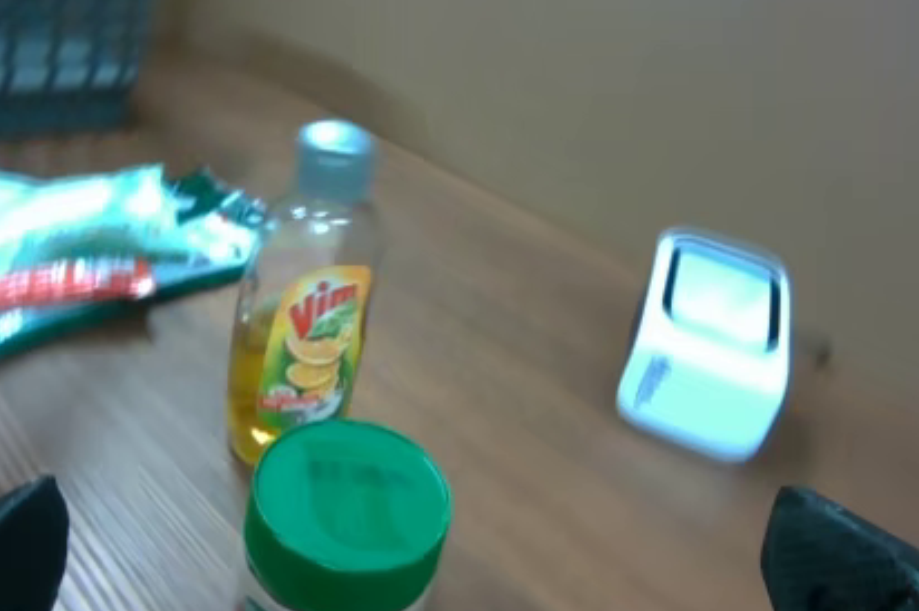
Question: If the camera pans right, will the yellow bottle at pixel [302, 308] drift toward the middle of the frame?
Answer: no

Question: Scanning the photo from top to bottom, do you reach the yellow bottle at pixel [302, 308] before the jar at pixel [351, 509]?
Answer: yes

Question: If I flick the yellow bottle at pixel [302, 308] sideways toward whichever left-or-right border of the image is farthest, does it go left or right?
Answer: right

